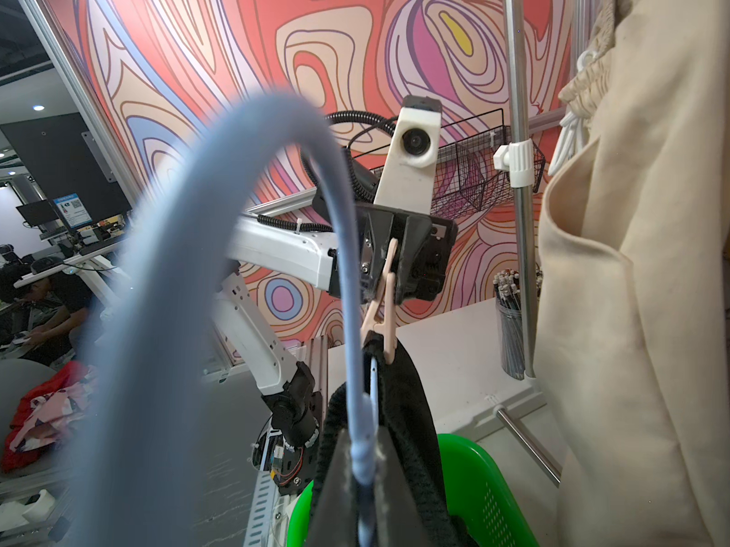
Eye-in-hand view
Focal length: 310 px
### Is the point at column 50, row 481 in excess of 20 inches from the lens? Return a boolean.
true

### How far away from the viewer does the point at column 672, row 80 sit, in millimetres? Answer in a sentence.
From where the picture was taken, the point at column 672, row 80 is about 101 millimetres away.

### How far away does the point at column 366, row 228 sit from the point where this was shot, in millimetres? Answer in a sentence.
The range from the camera to the point at column 366, row 228 is 266 millimetres.

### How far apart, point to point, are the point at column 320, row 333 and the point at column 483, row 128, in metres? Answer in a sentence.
Between the point at column 320, row 333 and the point at column 483, row 128, the distance is 0.646 metres.

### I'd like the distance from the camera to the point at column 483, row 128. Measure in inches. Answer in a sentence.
From the lens, the point at column 483, row 128 is about 28.4 inches away.

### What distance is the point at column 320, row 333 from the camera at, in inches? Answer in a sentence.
Relative to the camera, the point at column 320, row 333 sits at a depth of 34.7 inches.

